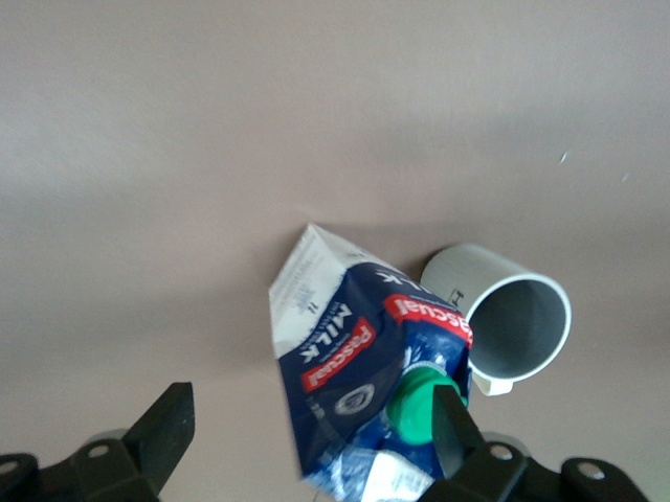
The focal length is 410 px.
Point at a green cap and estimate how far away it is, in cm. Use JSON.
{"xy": [410, 405], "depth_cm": 16.0}
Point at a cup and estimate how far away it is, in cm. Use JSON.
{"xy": [515, 307], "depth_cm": 33.8}
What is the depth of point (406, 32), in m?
0.308
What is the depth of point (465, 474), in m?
0.095
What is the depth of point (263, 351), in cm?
36.5
